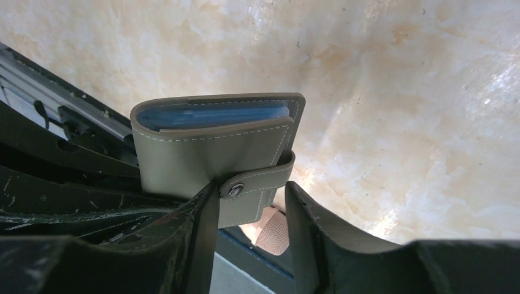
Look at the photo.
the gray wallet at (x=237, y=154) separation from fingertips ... 0.030 m
